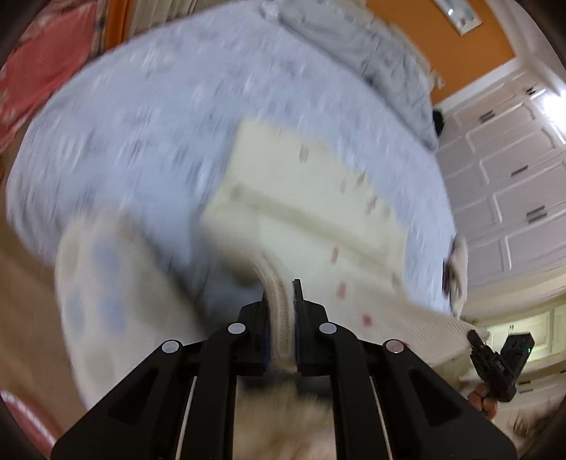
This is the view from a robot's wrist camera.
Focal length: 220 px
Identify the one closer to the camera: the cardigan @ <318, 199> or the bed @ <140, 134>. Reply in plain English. The bed is closer to the camera.
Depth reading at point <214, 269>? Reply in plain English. About 11.5 in.
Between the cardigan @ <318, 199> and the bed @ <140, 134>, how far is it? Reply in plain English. Around 13.5 in, point to point.
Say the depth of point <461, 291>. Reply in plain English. It's about 28.1 in away.
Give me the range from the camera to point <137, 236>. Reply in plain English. Somewhere near 9.6 in.
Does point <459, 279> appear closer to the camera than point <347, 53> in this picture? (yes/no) Yes
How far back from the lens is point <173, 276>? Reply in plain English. About 10.2 in.
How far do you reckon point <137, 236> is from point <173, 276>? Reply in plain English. Roughly 2.9 in.
